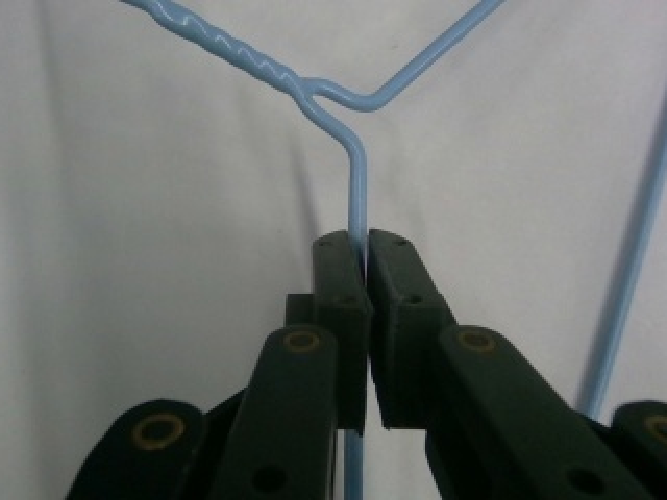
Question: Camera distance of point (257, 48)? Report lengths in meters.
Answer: 0.152 meters

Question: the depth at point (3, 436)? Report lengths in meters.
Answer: 0.128 meters

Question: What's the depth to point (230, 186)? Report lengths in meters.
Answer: 0.144 meters

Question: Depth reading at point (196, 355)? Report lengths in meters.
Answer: 0.135 meters

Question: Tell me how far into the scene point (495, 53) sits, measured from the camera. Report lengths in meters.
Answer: 0.158 meters

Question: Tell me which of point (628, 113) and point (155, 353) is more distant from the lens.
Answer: point (628, 113)

